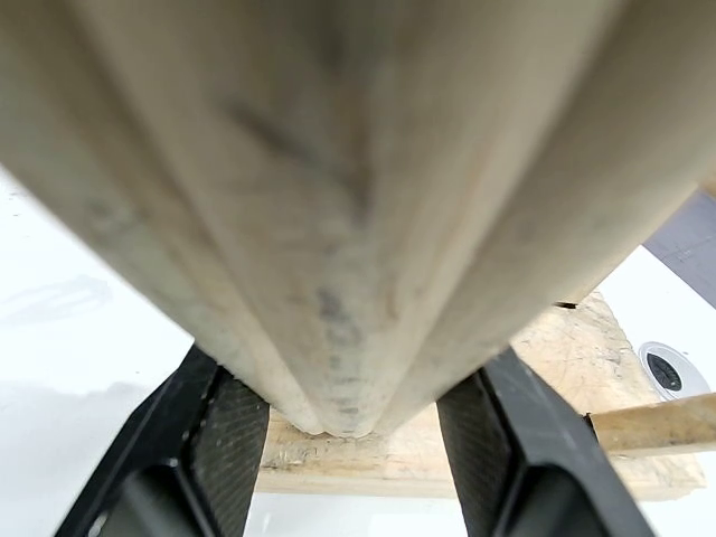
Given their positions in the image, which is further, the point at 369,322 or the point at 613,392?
the point at 613,392

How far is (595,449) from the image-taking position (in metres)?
0.056

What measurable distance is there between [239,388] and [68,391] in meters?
0.115

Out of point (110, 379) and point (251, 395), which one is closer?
point (251, 395)

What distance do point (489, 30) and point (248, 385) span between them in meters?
0.068

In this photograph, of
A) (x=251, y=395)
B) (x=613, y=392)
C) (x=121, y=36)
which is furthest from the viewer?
(x=613, y=392)

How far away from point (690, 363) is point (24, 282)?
39.0cm

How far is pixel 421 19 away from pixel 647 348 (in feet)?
0.919

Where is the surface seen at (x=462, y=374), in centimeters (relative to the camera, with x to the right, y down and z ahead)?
(2.2, 1.7, 6.8)

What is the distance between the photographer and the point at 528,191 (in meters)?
0.037

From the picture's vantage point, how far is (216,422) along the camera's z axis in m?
0.061

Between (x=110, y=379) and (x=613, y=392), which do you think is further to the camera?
(x=613, y=392)

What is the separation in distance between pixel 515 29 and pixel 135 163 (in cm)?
3.9

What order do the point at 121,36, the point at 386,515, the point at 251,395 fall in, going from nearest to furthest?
the point at 121,36 → the point at 251,395 → the point at 386,515

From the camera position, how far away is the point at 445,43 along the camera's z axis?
3.1 cm

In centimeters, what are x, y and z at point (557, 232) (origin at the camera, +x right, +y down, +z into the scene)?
(2.4, -0.7, 4.0)

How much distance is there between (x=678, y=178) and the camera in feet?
0.118

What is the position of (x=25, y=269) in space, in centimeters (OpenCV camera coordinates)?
(-15.5, -1.0, 15.8)

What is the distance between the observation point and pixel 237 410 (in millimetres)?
67

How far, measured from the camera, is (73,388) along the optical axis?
0.136 m

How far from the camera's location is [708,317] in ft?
0.868

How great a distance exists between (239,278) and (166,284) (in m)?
0.010

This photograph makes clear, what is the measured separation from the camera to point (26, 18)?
0.034m
